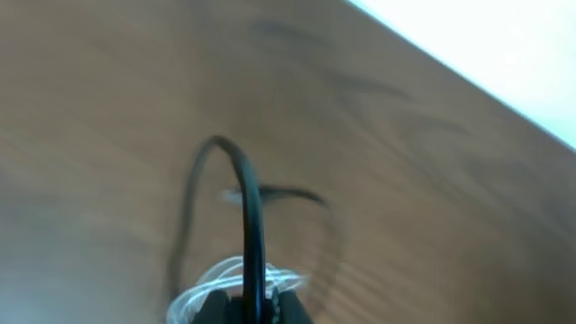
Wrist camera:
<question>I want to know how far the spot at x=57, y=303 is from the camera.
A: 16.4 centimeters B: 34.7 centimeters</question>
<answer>B</answer>
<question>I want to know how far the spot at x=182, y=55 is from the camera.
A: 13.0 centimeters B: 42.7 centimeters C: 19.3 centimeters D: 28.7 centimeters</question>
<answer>B</answer>
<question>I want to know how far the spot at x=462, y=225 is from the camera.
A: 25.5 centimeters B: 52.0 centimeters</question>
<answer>B</answer>
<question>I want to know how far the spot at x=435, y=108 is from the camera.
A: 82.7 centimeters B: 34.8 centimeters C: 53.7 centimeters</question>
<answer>C</answer>
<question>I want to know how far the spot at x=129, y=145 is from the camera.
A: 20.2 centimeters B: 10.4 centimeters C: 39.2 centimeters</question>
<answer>C</answer>
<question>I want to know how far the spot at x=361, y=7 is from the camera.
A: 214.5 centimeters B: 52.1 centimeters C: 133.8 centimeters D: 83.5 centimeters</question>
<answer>B</answer>
